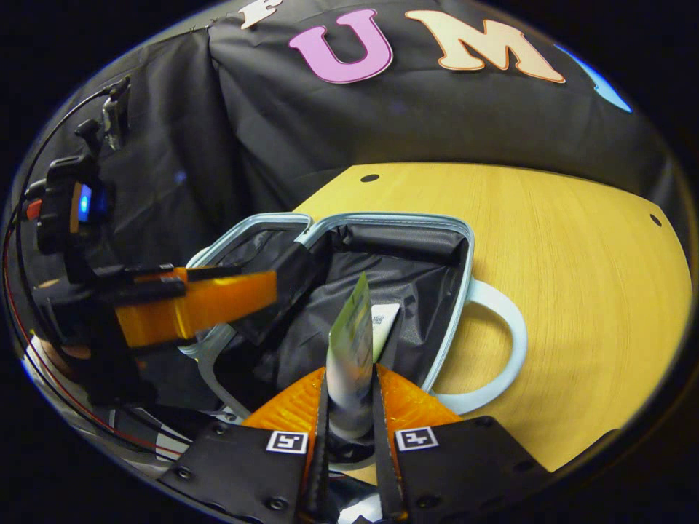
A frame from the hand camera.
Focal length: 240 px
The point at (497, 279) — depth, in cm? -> 27.2 cm
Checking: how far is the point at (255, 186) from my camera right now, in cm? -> 90.1 cm
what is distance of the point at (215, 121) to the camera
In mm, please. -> 650 mm
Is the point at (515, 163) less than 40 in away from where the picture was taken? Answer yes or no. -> yes
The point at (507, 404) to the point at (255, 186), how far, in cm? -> 107.8 cm
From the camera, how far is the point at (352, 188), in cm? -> 63.6 cm
